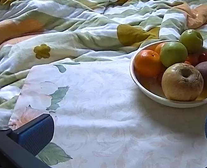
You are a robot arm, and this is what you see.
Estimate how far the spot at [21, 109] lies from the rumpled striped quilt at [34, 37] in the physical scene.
53.0 cm
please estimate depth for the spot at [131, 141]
36.2 cm
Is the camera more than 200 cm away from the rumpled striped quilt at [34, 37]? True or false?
false
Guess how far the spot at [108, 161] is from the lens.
34.0 cm
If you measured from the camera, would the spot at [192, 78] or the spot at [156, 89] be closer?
the spot at [192, 78]
